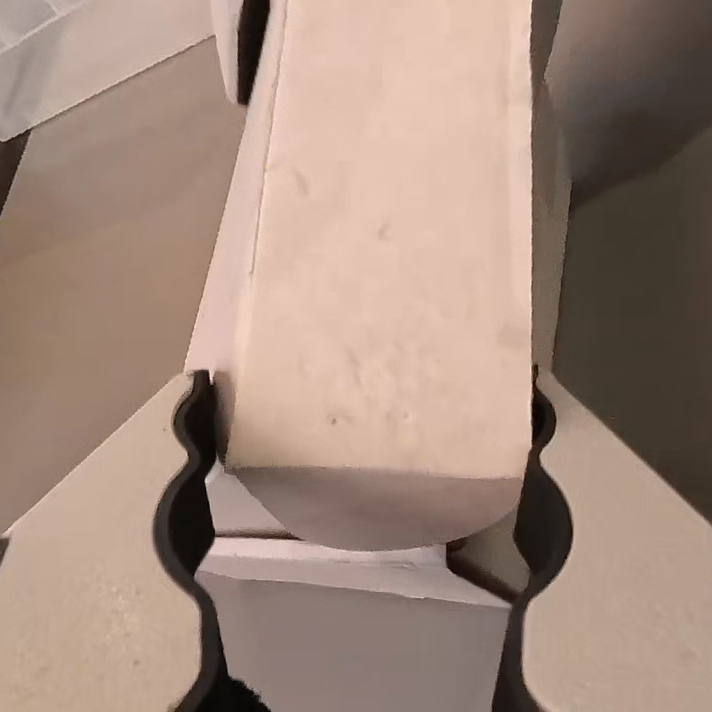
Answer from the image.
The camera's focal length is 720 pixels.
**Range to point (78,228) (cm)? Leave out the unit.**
42.7

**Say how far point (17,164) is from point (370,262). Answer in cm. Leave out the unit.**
46.3

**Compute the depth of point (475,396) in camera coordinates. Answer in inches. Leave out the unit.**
4.4

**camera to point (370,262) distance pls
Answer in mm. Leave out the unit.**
127

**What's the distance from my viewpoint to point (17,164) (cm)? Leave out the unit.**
51.2

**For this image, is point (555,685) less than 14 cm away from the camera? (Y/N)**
Y

